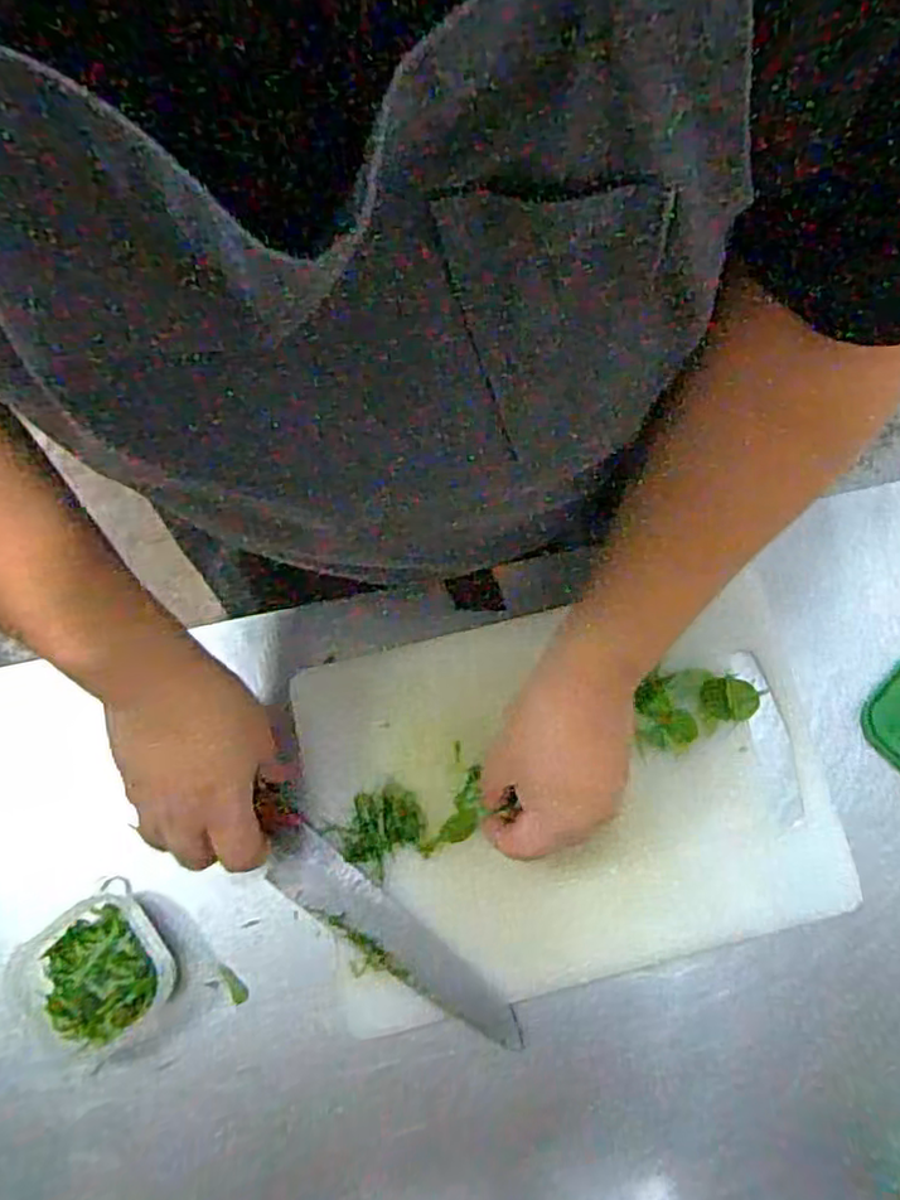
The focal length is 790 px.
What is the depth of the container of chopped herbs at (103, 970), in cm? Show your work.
Edge pixels: (24, 1018), (161, 933)
True size ≈ 10.1 cm
Size in the image = sqrt((161 - 24)^2 + (1018 - 933)^2) = 161 px
Depth = focal length * true size / size in the image = 790 * 10.1 / 161 = 49.6 cm
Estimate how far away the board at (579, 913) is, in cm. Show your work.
Edge pixels: (338, 967), (845, 834)
True size ≈ 35.9 cm
Size in the image = sqrt((845 - 338)^2 + (967 - 834)^2) = 524 px
Depth = focal length * true size / size in the image = 790 * 35.9 / 524 = 54.1 cm
